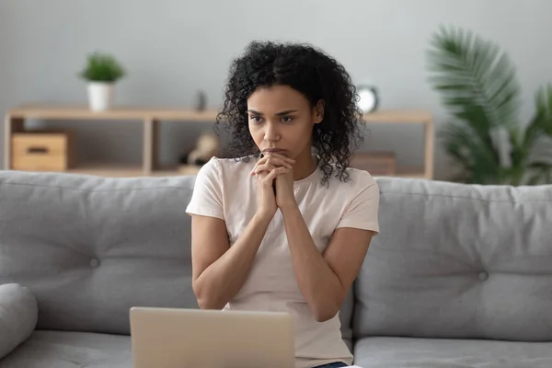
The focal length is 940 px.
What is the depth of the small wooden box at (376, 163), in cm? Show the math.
Endpoints: (350, 163), (396, 163)
Real span ≈ 20.4 cm
Apparent span = 396 - 350 = 46 px
Depth = focal length * real span / apparent span = 940 * 20.4 / 46 = 416.9 cm
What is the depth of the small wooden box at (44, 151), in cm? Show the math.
Endpoints: (11, 150), (70, 151)
Real span ≈ 26.3 cm
Apparent span = sqrt((70 - 11)^2 + (151 - 150)^2) = 59 px
Depth = focal length * real span / apparent span = 940 * 26.3 / 59 = 419.0 cm
